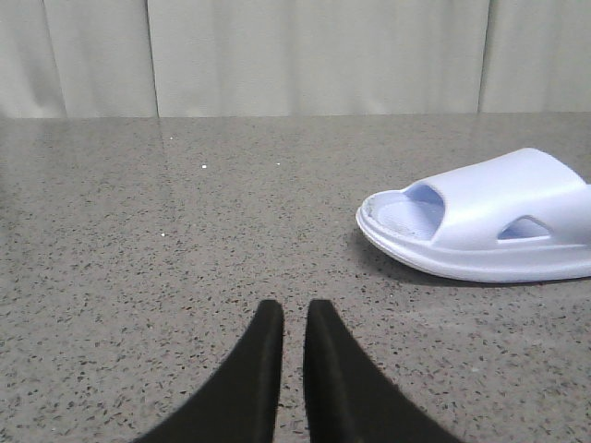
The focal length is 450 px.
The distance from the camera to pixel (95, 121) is 593 millimeters.
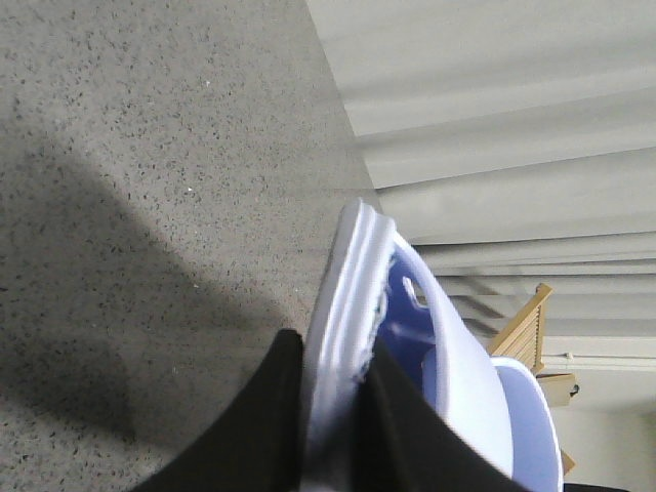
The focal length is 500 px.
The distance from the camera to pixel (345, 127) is 675 millimeters.
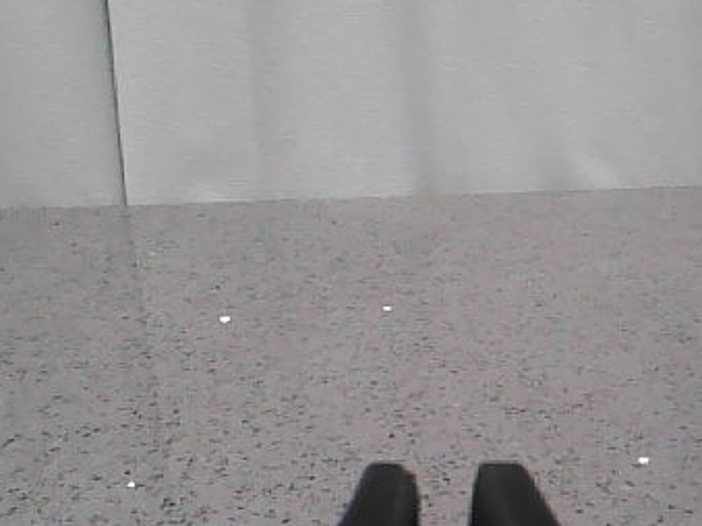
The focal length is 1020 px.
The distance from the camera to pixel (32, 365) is 428 millimeters.
